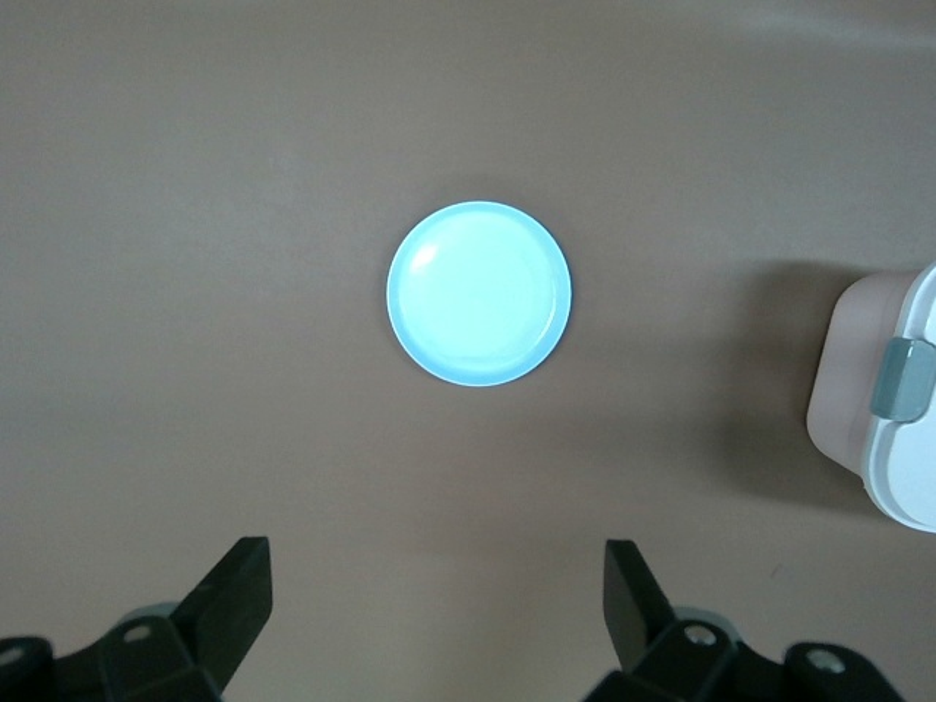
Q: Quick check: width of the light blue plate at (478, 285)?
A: about 18.6 centimeters
